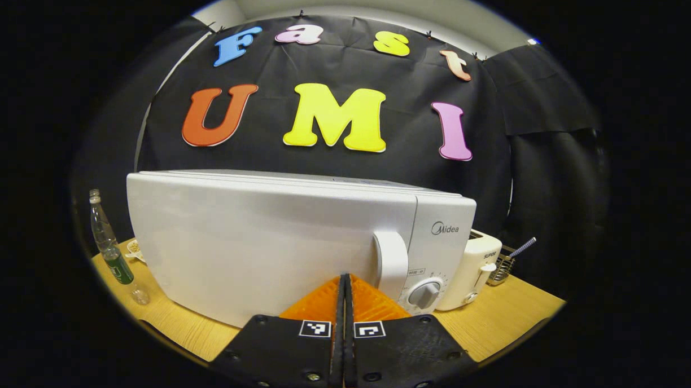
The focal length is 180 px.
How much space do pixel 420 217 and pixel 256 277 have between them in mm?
147

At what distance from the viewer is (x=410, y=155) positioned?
58.6 cm

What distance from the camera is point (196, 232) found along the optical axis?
0.114 meters

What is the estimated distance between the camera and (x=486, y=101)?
0.600 m

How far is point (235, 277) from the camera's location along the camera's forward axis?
12.3 centimetres

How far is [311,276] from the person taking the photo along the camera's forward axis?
0.423ft

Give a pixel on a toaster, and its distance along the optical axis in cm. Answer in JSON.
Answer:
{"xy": [472, 270], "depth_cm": 19.4}

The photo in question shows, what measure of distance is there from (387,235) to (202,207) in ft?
0.492

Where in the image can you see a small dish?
[135,248]

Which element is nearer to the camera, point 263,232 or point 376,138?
point 263,232

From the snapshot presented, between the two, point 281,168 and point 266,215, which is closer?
point 266,215

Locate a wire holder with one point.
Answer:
(501,270)

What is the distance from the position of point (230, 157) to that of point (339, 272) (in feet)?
1.865

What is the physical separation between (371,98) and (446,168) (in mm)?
409

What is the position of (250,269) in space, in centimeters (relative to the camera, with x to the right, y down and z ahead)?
(-8.0, 7.1, 12.3)

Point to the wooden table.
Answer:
(498, 309)

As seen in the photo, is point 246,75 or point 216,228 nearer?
point 216,228

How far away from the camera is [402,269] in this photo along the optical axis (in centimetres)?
11.2

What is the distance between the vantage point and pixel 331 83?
0.551 meters

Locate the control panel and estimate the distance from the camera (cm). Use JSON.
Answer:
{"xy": [441, 253], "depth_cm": 13.5}

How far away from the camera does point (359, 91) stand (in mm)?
565

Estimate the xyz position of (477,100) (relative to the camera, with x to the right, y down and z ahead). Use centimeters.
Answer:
(65.8, -53.2, 60.0)

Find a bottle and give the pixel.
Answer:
[105, 242]
